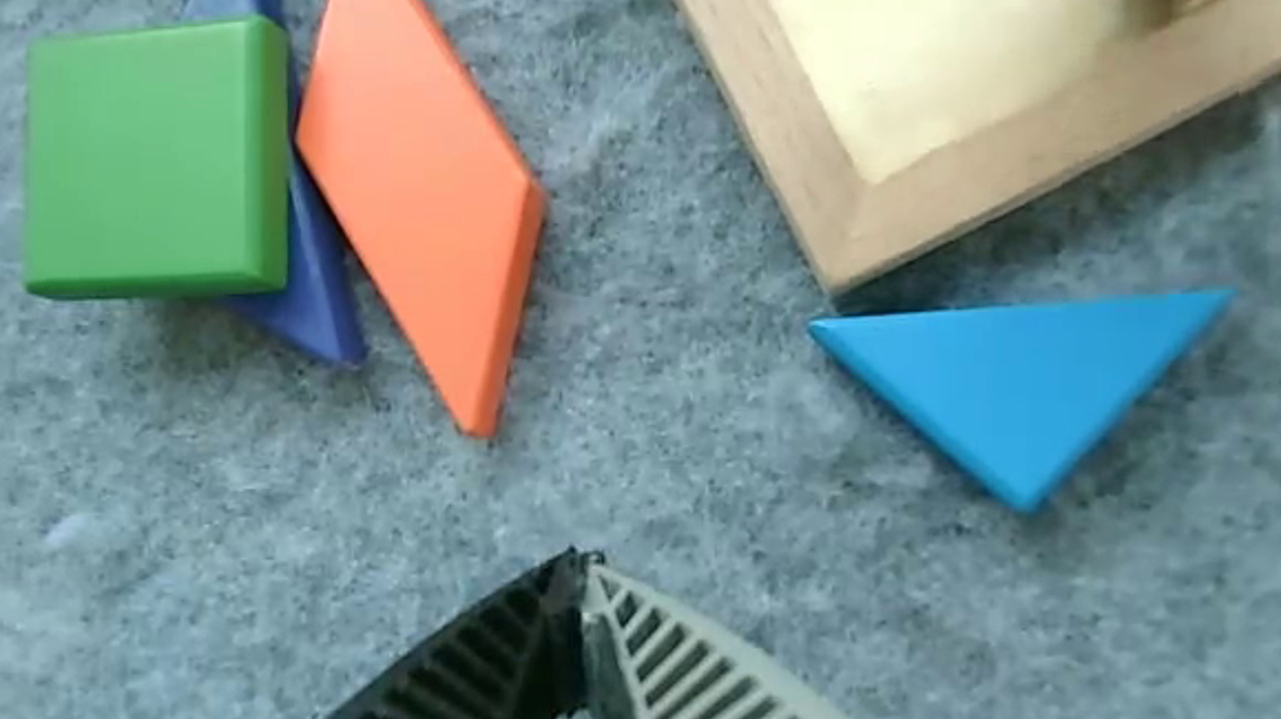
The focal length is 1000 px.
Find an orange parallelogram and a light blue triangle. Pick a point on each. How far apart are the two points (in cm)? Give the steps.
Orange parallelogram: pixel (417, 169), depth ≈ 12.9 cm
Light blue triangle: pixel (1025, 370), depth ≈ 11.3 cm
Difference across the image ≈ 7.7 cm
Depth difference = 12.9 - 11.3 = 1.6 cm
Distance = √(difference across the image² + depth difference²) = √(7.7² + 1.6²) = 7.9 cm
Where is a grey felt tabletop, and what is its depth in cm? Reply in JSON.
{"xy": [109, 571], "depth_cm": 14.4}
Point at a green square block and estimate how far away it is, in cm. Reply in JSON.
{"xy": [151, 155], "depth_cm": 12.8}
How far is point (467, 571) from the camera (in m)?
0.134
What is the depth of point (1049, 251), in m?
0.121
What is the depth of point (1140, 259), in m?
0.119
